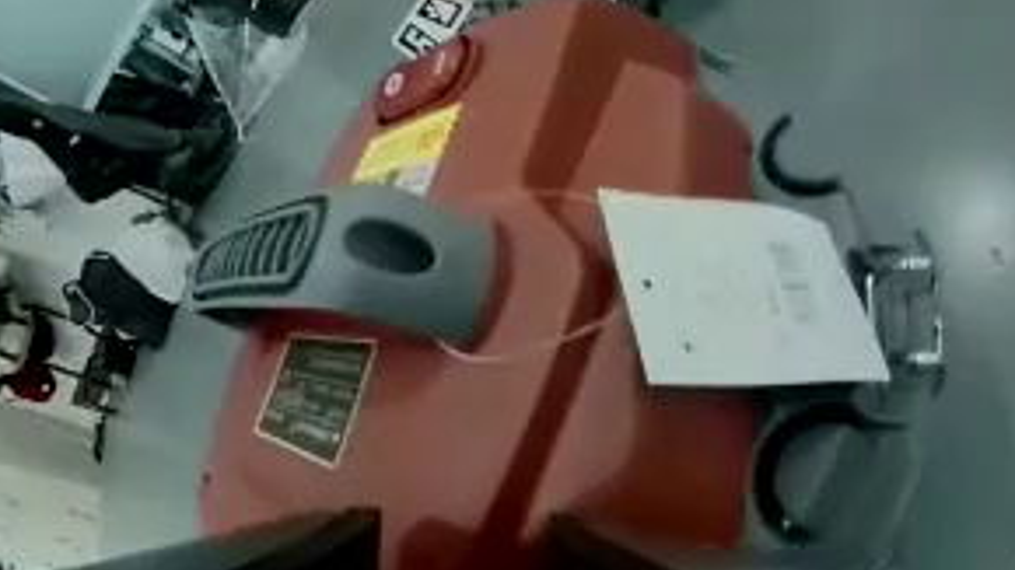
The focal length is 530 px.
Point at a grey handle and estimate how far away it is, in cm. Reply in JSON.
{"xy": [348, 264], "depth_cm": 12.0}
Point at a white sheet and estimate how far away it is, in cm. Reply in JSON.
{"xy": [736, 295], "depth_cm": 12.8}
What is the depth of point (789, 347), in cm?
12.2
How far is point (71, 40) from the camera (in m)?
2.051
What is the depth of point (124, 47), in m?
2.187
